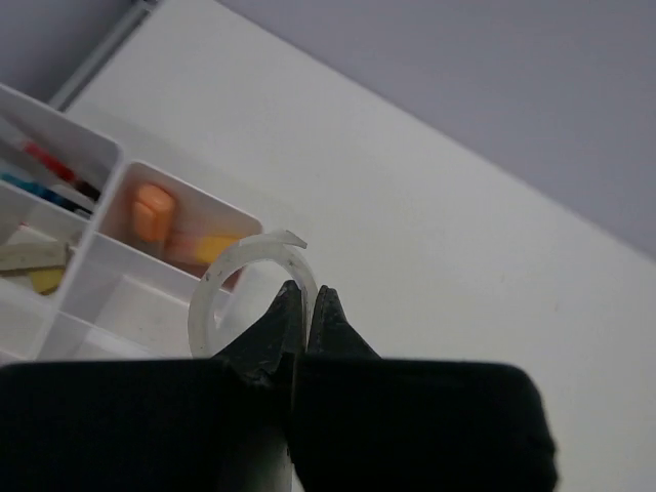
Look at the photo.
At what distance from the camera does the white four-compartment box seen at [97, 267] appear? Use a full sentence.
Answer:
The white four-compartment box seen at [97, 267] appears at a camera distance of 27.7 cm.
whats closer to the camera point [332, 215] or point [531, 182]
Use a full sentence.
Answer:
Between point [332, 215] and point [531, 182], the one closer to the camera is point [332, 215].
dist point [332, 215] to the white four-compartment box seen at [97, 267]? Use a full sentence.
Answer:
The estimated distance from the white four-compartment box seen at [97, 267] to point [332, 215] is 22.8 cm.
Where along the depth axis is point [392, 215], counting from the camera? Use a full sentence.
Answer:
In this image, the depth of point [392, 215] is roughly 45.1 cm.
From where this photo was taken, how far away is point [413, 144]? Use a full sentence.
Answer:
Seen from the camera, point [413, 144] lies at a depth of 48.9 cm.
